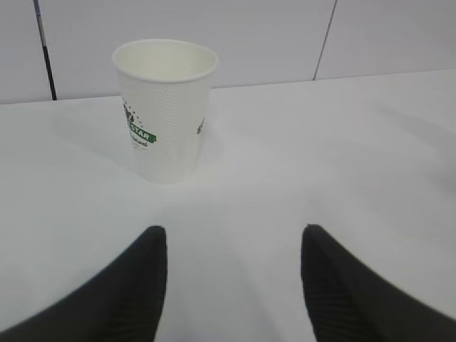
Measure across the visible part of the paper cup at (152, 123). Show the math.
Real span ~ 13.1 cm
Endpoints: (143, 176), (168, 40)
Span in pixels = sqrt((168 - 143)**2 + (176 - 40)**2) = 138 px
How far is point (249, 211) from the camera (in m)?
0.323
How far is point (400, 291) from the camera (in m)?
0.080
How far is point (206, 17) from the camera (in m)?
0.460
